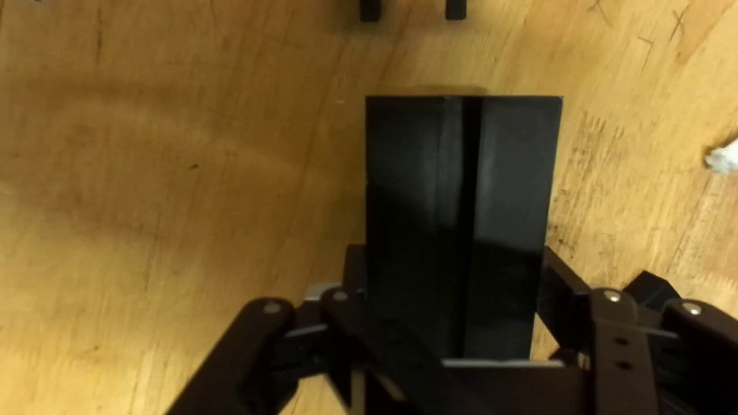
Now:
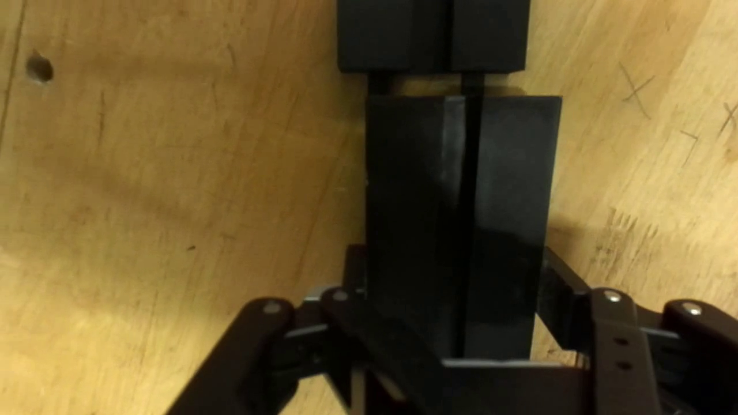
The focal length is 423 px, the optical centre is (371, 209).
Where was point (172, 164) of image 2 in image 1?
[172, 81]
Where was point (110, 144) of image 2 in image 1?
[109, 63]
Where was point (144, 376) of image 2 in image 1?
[149, 303]
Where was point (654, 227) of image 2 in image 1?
[621, 128]
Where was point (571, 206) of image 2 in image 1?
hidden
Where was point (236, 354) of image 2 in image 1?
on the gripper
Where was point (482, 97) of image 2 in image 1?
moved
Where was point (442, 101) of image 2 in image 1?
moved
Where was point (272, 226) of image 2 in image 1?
[273, 141]
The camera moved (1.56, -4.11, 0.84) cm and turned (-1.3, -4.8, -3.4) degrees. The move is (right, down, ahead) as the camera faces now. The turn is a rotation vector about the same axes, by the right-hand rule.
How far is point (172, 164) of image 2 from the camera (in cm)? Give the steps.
In image 1: (172, 81)
Lens distortion: small
With the camera's turn undone = (172, 81) rotated by (1.3, 4.8, 3.4) degrees = (220, 65)
Parallax in y = 65 − 164 = -99 px
Pixels from centre = 65 − 209 = -144 px
Depth = (focal length × move down − pixels from centre × move ahead) ÷ parallax = (423 × (-4.11) − (-144) × 0.84) ÷ (-99) = (-1738.53 − (-120.96)) ÷ (-99) = -1617.57 ÷ (-99) = 16.3 cm
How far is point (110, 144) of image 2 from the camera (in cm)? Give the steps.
In image 1: (109, 63)
Lens distortion: small
With the camera's turn undone = (109, 63) rotated by (1.3, 4.8, 3.4) degrees = (163, 45)
Parallax in y = 45 − 144 = -99 px
Pixels from centre = 45 − 209 = -164 px
Depth = (focal length × move down − pixels from centre × move ahead) ÷ parallax = (423 × (-4.11) − (-164) × 0.84) ÷ (-99) = (-1738.53 − (-137.76)) ÷ (-99) = -1600.77 ÷ (-99) = 16.2 cm
